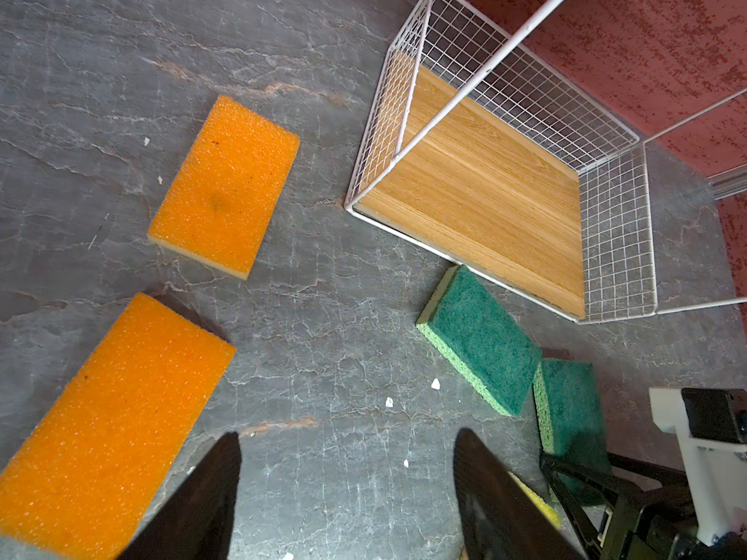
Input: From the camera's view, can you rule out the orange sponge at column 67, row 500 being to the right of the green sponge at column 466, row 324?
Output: yes
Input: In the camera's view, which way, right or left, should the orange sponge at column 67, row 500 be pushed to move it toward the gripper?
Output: right
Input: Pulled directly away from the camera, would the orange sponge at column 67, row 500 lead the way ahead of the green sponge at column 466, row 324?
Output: no
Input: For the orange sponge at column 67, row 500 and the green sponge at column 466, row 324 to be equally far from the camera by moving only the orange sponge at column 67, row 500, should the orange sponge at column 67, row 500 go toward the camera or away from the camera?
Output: away from the camera
